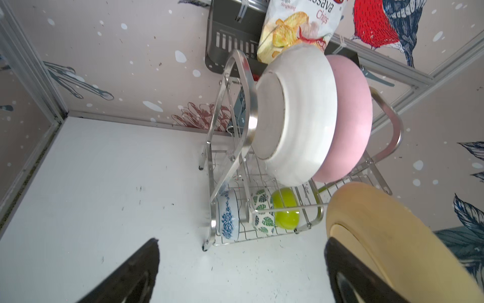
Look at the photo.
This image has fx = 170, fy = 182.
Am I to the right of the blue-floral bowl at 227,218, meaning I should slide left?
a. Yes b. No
a
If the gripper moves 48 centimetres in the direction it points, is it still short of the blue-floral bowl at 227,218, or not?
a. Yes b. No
b
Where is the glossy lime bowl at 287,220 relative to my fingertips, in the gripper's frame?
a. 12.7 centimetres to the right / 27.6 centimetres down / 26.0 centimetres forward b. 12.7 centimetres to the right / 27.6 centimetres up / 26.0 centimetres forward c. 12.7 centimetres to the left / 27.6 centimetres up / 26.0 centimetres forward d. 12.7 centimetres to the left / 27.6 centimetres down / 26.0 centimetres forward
a
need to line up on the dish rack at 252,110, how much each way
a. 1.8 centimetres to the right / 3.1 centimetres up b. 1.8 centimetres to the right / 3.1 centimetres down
a
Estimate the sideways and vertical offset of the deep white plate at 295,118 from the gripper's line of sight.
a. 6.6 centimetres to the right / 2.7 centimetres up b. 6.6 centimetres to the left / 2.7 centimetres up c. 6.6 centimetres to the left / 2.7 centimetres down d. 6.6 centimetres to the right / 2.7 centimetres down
a
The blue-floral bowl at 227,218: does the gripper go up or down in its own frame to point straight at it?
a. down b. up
a
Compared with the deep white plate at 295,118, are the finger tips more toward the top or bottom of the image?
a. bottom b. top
a
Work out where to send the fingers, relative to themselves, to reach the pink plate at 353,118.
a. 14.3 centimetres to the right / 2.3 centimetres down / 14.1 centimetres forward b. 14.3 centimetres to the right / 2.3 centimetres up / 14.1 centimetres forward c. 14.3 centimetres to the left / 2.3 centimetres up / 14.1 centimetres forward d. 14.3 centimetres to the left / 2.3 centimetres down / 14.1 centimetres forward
b
